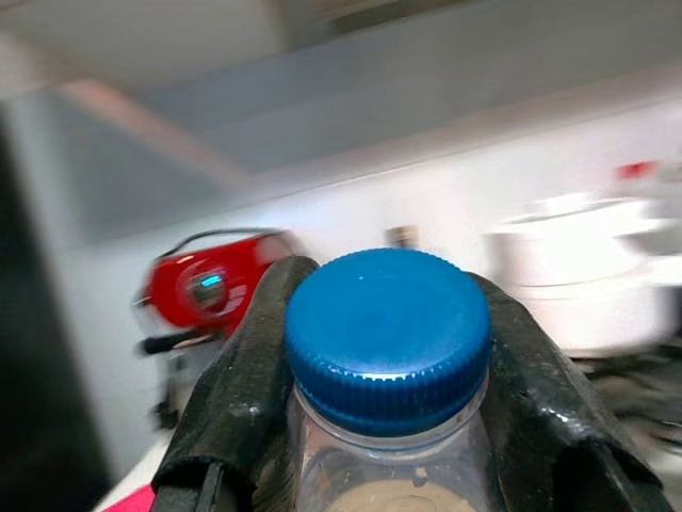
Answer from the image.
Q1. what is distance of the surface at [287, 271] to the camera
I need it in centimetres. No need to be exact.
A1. Its depth is about 9cm.

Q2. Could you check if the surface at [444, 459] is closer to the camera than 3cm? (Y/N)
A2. N.

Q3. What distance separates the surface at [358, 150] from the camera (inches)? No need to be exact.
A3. Close to 30in.

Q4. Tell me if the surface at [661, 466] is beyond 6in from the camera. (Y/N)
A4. Y.

